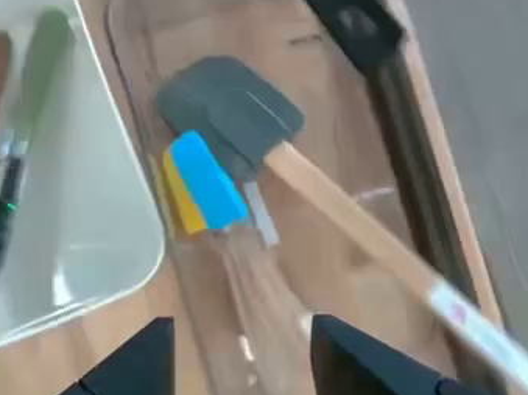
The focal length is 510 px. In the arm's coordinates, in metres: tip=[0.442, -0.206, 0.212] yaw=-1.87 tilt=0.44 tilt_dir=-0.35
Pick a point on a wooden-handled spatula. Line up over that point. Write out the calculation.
Wooden-handled spatula: pixel (363, 235)
Spot straight below the gripper: (214, 313)
Gap right in the picture ~ 0.074 m
Gap up in the picture ~ 0.043 m
Picture right, in the arm's axes = (cos(yaw), sin(yaw)) = (cos(-1.87), sin(-1.87)) = (-0.295, -0.956)
Picture up, in the arm's axes = (-sin(yaw), cos(yaw)) = (0.956, -0.295)
Move = gap right * picture right + gap up * picture up = 0.074 * (-0.295, -0.956) + 0.043 * (0.956, -0.295) = (0.019, -0.083) m
Goal = tip + move = (0.442, -0.206) + (0.019, -0.083) = (0.461, -0.289) m
Length of the move = sqrt(0.019**2 + (-0.083)**2) = 0.085 m
Lined up to begin with (within 0.02 m)? 0.085 >= 0.02, so no
